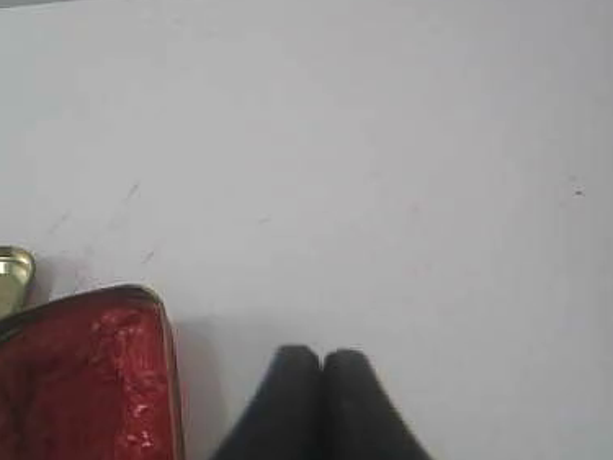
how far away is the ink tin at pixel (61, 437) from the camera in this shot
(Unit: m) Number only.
0.329

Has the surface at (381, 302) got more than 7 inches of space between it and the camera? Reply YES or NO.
YES.

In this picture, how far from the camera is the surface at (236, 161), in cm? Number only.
48.0

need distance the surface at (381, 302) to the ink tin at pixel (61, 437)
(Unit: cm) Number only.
14.7

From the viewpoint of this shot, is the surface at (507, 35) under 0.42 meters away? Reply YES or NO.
NO.

